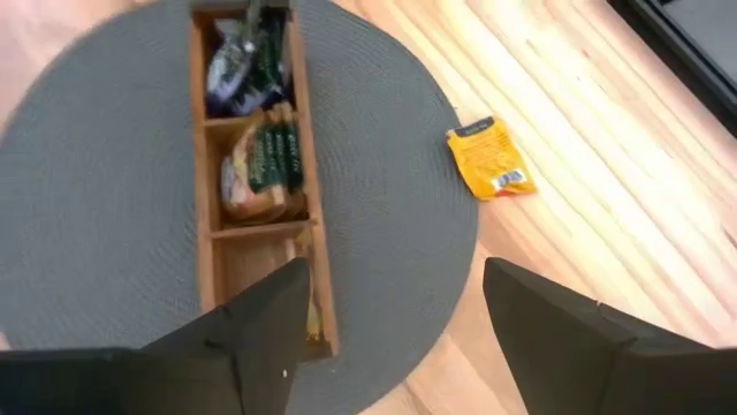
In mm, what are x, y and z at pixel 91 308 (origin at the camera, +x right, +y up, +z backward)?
(-195, -70, -262)

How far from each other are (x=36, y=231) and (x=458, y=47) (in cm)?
37.6

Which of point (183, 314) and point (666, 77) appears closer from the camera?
point (183, 314)

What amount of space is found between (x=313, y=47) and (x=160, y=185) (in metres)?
0.173

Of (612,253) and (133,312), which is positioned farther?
(612,253)

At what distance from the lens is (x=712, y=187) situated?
13.46 inches

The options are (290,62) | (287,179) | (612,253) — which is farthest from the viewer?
(612,253)

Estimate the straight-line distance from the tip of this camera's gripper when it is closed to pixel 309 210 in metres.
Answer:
0.137

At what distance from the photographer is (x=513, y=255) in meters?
0.306

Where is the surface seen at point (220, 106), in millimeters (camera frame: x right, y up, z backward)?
(-98, 70, -251)

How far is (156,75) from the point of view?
0.306 m

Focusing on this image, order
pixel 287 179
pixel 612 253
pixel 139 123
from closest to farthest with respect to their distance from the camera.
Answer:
1. pixel 287 179
2. pixel 139 123
3. pixel 612 253

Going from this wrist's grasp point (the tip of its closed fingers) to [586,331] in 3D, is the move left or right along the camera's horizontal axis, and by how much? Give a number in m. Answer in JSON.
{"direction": "right", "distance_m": 0.029}

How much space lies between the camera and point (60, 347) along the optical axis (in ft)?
0.835

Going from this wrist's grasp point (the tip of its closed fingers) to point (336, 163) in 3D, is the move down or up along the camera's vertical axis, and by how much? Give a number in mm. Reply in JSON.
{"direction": "up", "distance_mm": 57}

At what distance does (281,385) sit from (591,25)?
0.439 meters

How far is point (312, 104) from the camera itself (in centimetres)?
31.6

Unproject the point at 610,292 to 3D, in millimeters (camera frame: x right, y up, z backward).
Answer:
(205, -69, -308)

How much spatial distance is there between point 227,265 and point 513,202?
0.769 ft

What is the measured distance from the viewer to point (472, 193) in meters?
0.311

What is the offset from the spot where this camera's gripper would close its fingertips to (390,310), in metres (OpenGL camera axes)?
(0.009, -0.058, -0.174)

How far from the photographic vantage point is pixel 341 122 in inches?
12.40

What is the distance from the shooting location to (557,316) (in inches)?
2.88

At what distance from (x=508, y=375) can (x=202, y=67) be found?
0.320m

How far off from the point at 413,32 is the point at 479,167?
14.4 centimetres

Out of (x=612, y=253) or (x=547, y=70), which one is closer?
(x=612, y=253)

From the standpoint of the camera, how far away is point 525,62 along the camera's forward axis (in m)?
0.351
